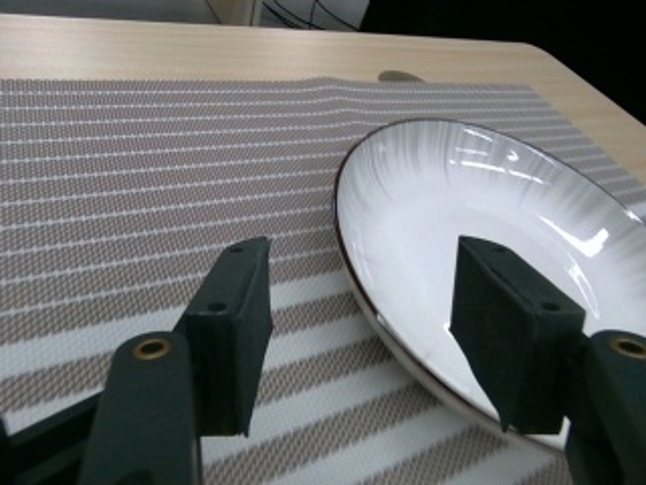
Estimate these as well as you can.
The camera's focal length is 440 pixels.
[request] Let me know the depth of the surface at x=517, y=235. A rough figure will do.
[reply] 24 centimeters
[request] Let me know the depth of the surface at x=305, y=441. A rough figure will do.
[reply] 15 centimeters
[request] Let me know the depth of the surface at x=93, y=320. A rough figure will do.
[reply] 15 centimeters
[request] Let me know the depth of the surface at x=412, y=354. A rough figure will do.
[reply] 14 centimeters
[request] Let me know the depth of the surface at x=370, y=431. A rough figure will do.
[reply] 15 centimeters
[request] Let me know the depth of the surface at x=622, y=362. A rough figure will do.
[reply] 6 centimeters
